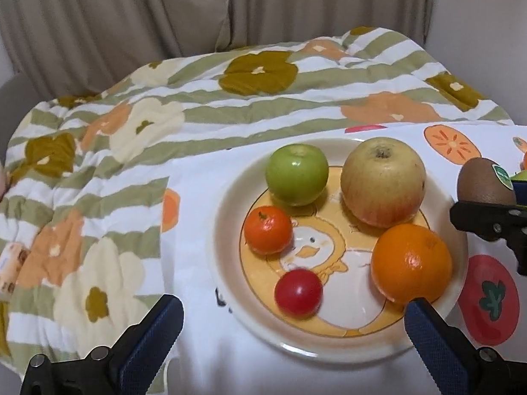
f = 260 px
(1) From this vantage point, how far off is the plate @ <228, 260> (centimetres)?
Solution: 18.5 centimetres
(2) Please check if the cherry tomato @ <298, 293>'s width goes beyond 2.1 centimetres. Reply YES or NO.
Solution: YES
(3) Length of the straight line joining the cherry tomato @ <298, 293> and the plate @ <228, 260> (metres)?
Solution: 0.058 metres
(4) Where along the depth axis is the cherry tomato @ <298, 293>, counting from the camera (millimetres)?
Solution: 158 millimetres
